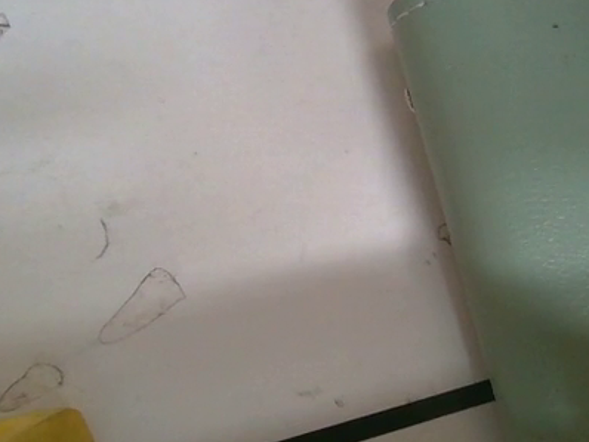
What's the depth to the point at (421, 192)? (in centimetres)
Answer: 10.8
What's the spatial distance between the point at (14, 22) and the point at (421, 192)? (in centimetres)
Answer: 7.8
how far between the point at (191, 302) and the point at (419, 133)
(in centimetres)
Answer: 5.2
